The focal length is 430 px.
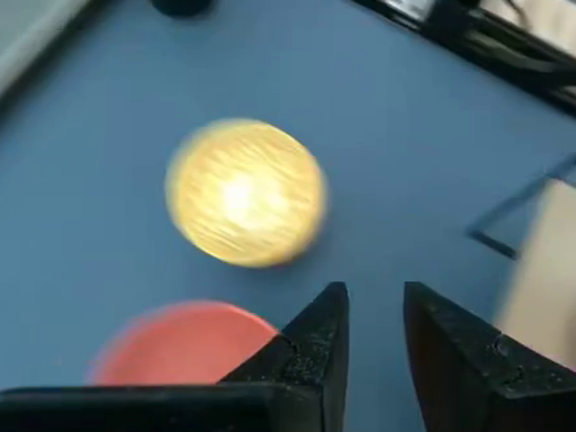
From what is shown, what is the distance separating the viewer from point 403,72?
0.537 metres

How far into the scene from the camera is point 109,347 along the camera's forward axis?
407 millimetres

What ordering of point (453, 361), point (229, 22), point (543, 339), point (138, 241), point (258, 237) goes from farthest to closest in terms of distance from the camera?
1. point (229, 22)
2. point (138, 241)
3. point (258, 237)
4. point (543, 339)
5. point (453, 361)

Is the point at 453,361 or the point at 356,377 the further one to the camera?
the point at 356,377

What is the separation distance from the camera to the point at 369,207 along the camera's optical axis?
0.473 meters

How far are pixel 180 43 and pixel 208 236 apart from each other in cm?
29.2

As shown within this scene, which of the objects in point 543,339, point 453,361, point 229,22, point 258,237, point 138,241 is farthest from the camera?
point 229,22

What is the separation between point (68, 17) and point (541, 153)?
592mm

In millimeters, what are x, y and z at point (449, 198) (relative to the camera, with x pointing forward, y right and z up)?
(482, 191, 21)

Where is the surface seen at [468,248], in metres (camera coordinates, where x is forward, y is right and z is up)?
(0.463, 0.206, -0.037)

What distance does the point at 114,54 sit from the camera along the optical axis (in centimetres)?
51.5

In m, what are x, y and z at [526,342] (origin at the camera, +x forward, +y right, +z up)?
(0.281, 0.170, -0.090)

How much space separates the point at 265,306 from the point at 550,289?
259 mm

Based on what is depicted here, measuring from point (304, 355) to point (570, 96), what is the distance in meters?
0.607

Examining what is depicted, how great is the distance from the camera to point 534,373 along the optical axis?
5.6cm

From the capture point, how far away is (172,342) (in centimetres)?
33.6

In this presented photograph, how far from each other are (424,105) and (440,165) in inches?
3.31

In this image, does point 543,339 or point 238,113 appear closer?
point 543,339

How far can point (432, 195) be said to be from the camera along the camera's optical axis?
18.97 inches

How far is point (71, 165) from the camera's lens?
0.466 metres

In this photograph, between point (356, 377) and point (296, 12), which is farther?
point (296, 12)

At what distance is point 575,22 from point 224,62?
484mm

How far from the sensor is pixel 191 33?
534mm
